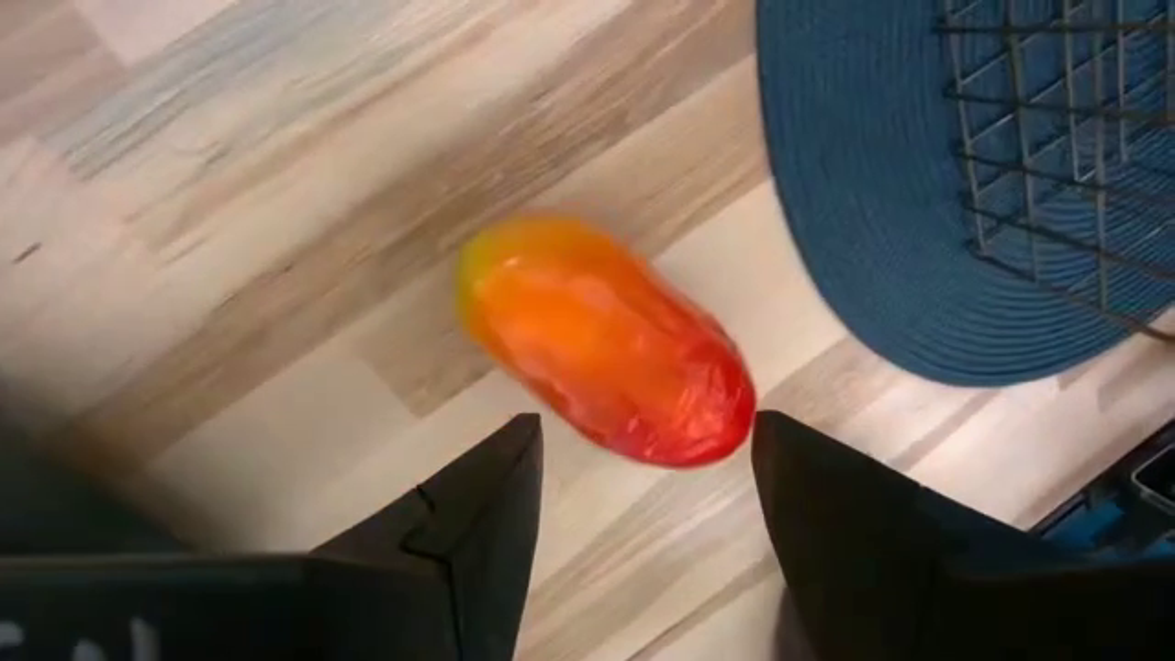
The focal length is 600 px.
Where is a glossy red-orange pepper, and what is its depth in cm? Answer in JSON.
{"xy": [606, 340], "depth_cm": 16.7}
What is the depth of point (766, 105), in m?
0.216
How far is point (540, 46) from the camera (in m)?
0.184
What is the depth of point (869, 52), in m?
0.220
